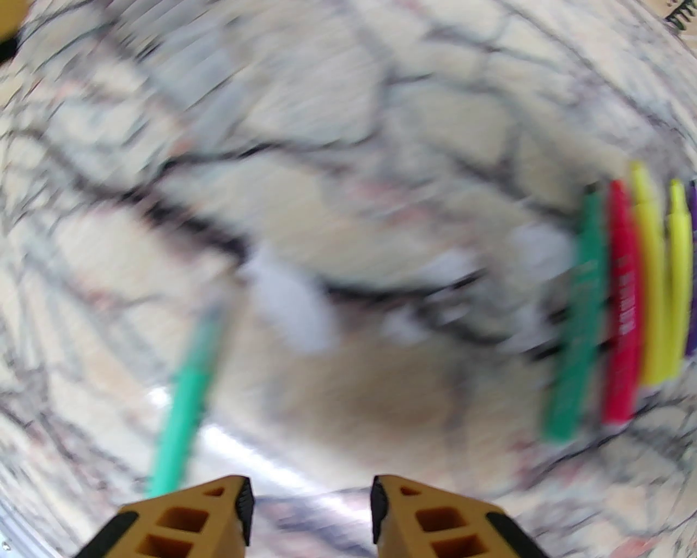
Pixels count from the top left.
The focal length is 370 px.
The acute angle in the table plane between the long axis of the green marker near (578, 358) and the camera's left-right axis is 78 deg.
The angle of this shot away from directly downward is 5 deg.
